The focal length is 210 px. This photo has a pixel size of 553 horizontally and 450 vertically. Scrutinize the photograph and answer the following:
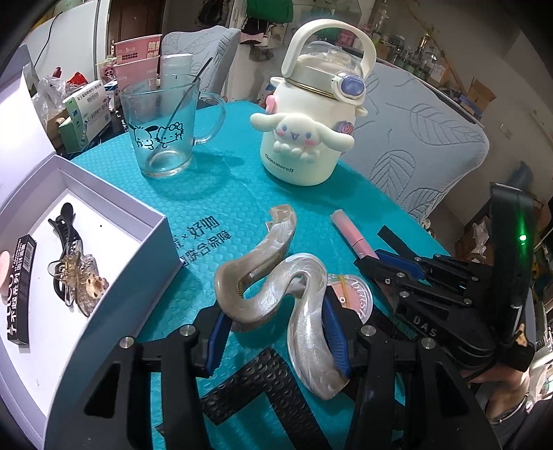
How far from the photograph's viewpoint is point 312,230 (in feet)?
0.70

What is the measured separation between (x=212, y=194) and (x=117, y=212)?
103 mm

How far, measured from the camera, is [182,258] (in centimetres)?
16.6

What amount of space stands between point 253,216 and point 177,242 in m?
0.08

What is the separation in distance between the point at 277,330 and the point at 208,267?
2.93 inches

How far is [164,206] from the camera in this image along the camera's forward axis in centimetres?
19.3

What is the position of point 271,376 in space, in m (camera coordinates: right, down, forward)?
(-0.003, 0.099, 0.125)

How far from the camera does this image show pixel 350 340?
0.07 m

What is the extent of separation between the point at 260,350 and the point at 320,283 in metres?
0.07

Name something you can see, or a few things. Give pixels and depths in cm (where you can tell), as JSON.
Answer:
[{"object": "cream cartoon bottle", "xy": [308, 138], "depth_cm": 17.6}, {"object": "small black carton", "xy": [21, 291]}, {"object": "pink tube", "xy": [349, 234], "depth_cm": 20.3}, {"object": "teal mat", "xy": [225, 197], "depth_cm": 21.7}, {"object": "glass mug", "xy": [162, 128]}, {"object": "open white box", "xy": [138, 277], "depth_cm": 10.8}]

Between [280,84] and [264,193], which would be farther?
[264,193]

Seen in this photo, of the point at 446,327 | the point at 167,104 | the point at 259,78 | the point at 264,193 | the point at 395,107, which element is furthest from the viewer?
the point at 259,78

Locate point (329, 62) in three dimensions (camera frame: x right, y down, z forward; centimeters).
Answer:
(4.9, -15.5, 14.1)

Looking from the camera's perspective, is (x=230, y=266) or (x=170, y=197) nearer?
(x=230, y=266)

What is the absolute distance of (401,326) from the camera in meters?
0.16

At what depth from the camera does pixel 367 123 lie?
352 mm

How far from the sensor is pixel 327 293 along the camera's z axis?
106 millimetres

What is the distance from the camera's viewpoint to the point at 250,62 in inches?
57.27
